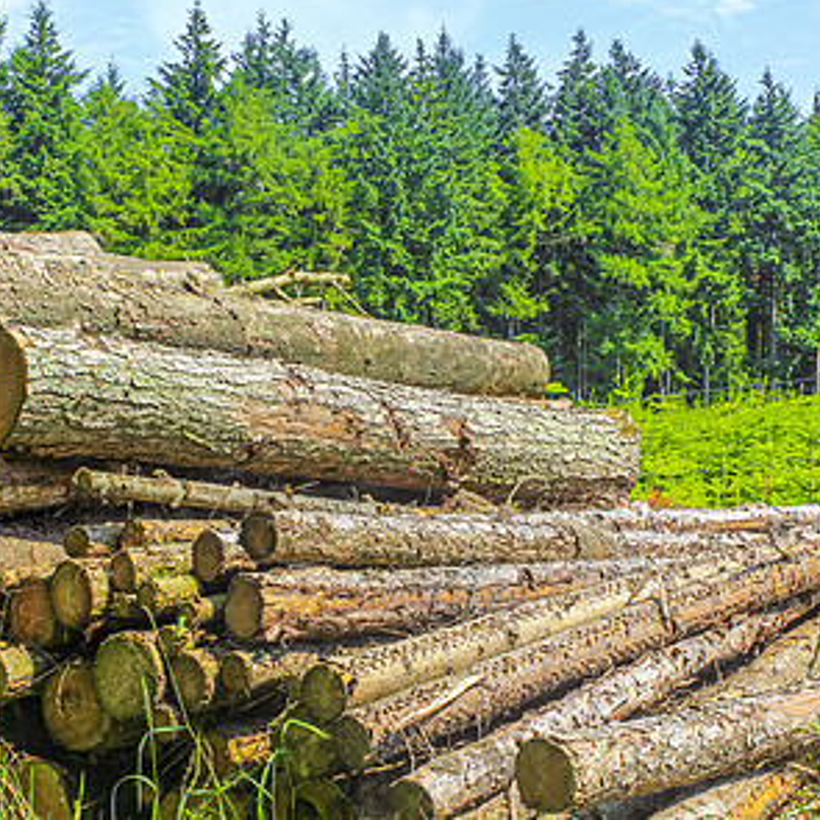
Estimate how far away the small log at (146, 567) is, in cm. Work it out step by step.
Edge pixels: (110, 573), (192, 562)
True size ~ 28.5 cm
Apparent size = sqrt((192 - 110)**2 + (573 - 562)**2) = 83 px
Focal length ~ 1000 px
Depth = focal length * true size / apparent size = 1000 * 28.5 / 83 = 343.4 cm
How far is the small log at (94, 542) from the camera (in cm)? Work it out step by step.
Edge pixels: (63, 542), (122, 537)
True size ~ 21.7 cm
Apparent size = sqrt((122 - 63)**2 + (542 - 537)**2) = 59 px
Depth = focal length * true size / apparent size = 1000 * 21.7 / 59 = 367.8 cm
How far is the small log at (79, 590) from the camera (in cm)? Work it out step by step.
Edge pixels: (79, 558), (79, 630)
True size ~ 24.6 cm
Apparent size = 630 - 558 = 72 px
Depth = focal length * true size / apparent size = 1000 * 24.6 / 72 = 341.7 cm
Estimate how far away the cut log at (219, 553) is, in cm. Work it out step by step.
Edge pixels: (192, 563), (256, 563)
True size ~ 22.2 cm
Apparent size = 256 - 192 = 64 px
Depth = focal length * true size / apparent size = 1000 * 22.2 / 64 = 346.9 cm
